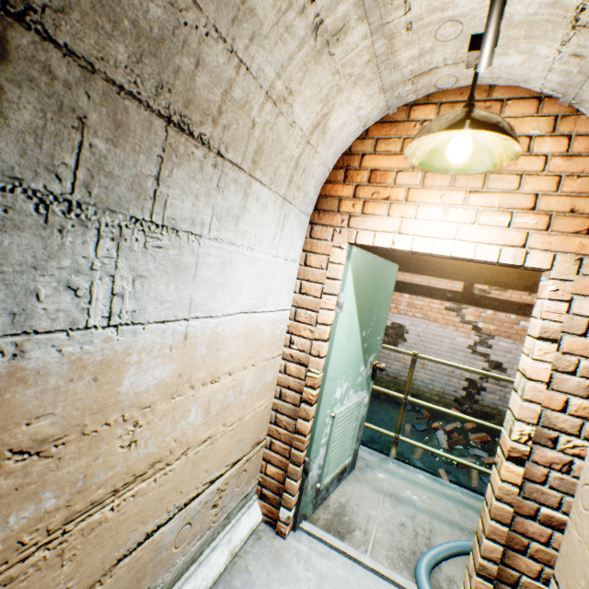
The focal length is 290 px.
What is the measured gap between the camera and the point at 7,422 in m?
0.73

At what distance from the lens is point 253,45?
106 cm

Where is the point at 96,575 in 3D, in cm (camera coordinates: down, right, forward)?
(102, -72, 107)

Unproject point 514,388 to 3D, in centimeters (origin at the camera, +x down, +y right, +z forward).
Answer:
(53, 123, 164)

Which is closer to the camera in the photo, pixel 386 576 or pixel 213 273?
pixel 213 273

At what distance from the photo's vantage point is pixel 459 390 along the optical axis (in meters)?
5.84

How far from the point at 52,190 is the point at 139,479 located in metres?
1.08

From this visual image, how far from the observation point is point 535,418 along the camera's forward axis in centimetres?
150

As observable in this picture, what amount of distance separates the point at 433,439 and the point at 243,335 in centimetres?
522

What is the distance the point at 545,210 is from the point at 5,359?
87.0 inches

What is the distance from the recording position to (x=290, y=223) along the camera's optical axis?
5.98 feet

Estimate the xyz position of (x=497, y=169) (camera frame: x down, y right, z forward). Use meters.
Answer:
(-0.61, 0.99, 1.44)

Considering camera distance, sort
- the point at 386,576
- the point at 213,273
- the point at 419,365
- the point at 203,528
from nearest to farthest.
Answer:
the point at 213,273, the point at 203,528, the point at 386,576, the point at 419,365

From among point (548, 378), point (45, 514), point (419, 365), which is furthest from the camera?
point (419, 365)

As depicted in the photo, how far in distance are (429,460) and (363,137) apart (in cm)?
526

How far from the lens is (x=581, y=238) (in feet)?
4.75

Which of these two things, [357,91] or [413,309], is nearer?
[357,91]

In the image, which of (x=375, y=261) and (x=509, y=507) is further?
(x=375, y=261)

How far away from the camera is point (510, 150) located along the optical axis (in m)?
1.31

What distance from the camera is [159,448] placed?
1224 millimetres

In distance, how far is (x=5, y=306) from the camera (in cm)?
68

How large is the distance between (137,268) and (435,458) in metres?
5.83

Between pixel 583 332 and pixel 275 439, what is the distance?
1921 millimetres
